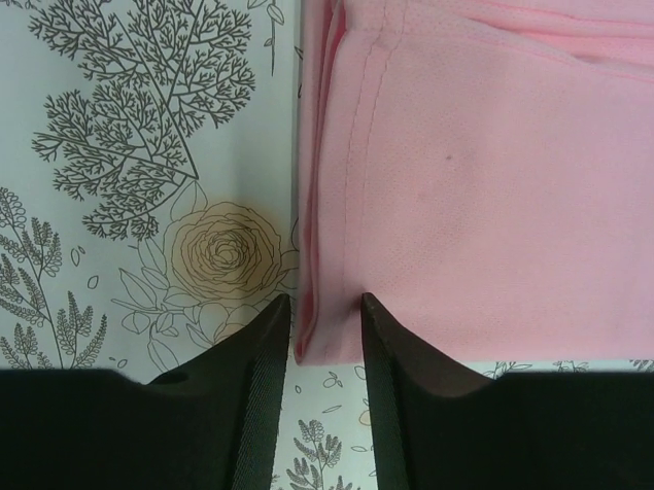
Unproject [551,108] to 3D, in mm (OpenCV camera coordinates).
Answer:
(75, -45, 134)

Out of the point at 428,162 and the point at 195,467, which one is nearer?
the point at 195,467

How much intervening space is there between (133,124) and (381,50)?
7.7cm

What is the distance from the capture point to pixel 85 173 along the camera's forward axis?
0.412 ft

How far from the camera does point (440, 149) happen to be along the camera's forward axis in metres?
0.133

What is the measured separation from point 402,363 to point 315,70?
0.089 m

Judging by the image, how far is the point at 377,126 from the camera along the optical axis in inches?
4.95

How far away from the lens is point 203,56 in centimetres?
11.9

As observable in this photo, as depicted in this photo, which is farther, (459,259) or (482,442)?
(459,259)

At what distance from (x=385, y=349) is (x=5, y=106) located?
0.414ft

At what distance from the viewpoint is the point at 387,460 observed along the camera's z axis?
0.257 ft

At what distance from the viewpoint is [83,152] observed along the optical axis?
123 millimetres

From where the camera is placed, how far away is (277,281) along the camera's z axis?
0.488 ft

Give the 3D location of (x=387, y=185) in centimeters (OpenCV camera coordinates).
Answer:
(2.0, -2.0, 13.6)

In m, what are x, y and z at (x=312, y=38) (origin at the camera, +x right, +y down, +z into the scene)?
(-0.004, -0.061, 0.120)

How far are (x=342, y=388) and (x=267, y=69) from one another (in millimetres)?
127

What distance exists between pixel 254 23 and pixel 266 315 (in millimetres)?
86

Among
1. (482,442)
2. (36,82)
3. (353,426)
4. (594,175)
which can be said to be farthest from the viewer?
(353,426)

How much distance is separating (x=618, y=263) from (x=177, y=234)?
0.170 m

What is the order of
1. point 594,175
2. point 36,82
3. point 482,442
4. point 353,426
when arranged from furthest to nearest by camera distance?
1. point 353,426
2. point 594,175
3. point 36,82
4. point 482,442

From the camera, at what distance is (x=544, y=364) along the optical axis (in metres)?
0.180

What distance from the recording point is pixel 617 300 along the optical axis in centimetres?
16.7

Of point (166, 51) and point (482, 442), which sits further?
point (166, 51)
